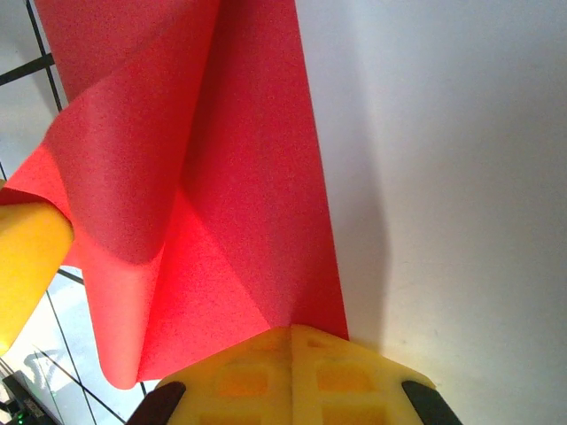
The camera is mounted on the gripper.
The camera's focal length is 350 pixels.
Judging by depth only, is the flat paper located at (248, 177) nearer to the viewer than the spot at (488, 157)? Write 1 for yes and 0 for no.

0

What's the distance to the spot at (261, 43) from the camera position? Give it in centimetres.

Close to 7.0 cm.

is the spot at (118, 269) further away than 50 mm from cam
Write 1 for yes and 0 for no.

1

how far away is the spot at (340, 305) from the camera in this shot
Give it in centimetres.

8.1 cm.

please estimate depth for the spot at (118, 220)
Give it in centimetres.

Roughly 9.0 cm.

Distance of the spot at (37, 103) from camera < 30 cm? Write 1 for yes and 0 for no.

1

